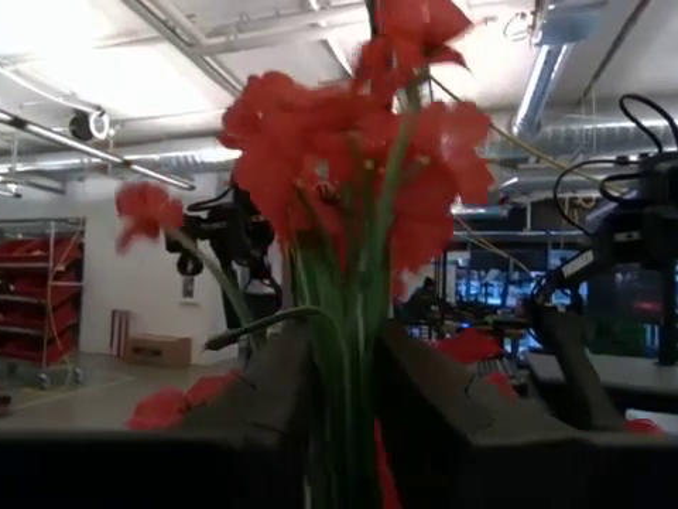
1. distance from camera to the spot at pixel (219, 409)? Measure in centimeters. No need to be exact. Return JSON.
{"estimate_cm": 6}
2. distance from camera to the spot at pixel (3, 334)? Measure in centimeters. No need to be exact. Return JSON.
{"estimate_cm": 406}
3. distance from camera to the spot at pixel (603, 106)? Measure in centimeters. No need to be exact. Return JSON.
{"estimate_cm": 426}
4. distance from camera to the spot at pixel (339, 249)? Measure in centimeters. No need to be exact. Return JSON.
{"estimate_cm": 10}
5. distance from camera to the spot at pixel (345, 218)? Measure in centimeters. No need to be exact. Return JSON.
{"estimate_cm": 10}
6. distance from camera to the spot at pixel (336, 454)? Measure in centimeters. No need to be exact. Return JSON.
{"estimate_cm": 9}
